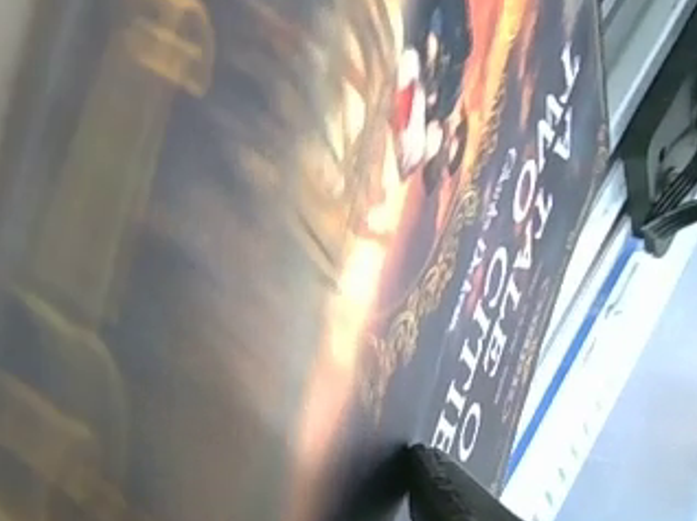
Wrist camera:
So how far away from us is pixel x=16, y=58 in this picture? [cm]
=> Around 6.9 centimeters
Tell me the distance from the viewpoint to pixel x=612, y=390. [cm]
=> Around 37.1 centimeters
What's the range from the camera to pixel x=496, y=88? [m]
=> Around 0.156 meters
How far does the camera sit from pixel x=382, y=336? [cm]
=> Around 12.9 centimeters
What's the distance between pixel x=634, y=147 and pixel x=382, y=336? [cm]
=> Around 19.9 centimeters
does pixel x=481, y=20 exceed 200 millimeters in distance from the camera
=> No
